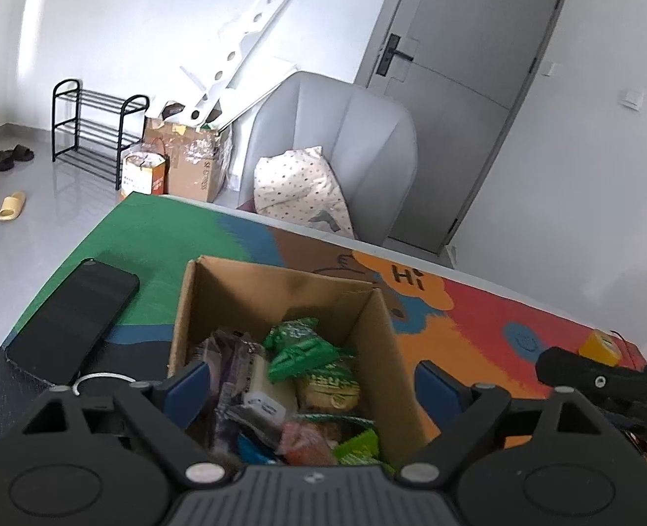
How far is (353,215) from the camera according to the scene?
3.546 feet

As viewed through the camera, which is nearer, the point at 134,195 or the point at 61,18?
the point at 134,195

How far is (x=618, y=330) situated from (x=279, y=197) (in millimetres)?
1073

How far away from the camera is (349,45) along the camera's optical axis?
1.610 meters

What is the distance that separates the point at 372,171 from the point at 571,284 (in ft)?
2.677

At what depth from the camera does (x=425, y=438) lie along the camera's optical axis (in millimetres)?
207

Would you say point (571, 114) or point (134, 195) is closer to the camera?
point (134, 195)

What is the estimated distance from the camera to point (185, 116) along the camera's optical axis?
1665 mm

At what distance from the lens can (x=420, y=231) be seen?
220.3 cm

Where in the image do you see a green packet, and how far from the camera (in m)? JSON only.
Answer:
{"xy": [299, 348], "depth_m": 0.254}

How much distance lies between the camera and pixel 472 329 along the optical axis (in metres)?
0.493

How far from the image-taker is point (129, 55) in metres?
1.607

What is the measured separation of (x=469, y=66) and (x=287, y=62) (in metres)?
0.945

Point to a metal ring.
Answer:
[98, 382]

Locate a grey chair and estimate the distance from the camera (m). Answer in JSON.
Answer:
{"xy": [336, 145], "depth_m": 1.049}

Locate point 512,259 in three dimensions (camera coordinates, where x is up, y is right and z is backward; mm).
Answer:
(23, 856, -1505)

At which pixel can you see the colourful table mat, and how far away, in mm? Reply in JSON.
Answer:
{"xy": [475, 323], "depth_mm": 508}

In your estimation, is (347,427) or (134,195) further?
(134,195)

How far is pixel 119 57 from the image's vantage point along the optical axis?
1607 millimetres

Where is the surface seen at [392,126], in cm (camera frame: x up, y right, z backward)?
(39.6, 20.1, -100.1)

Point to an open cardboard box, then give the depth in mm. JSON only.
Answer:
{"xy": [223, 303], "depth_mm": 295}

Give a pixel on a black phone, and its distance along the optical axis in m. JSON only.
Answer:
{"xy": [73, 313], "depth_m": 0.285}

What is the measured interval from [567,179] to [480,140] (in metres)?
0.712
